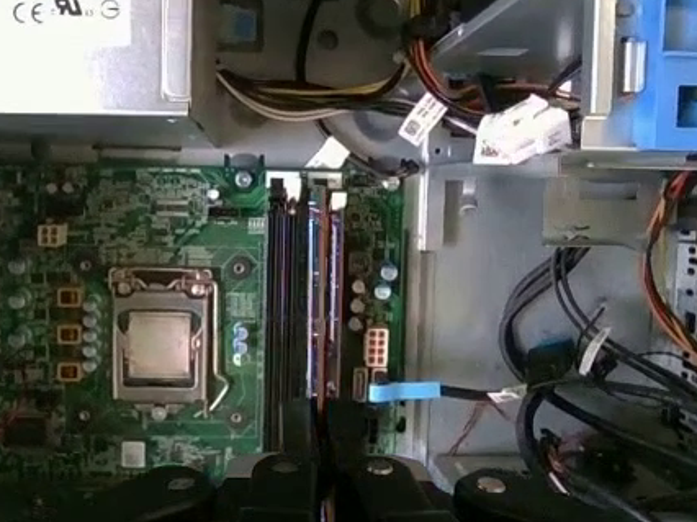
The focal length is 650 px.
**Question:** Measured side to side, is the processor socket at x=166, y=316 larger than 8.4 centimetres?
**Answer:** No.

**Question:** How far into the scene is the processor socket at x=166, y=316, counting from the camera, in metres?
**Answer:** Roughly 0.313 metres.

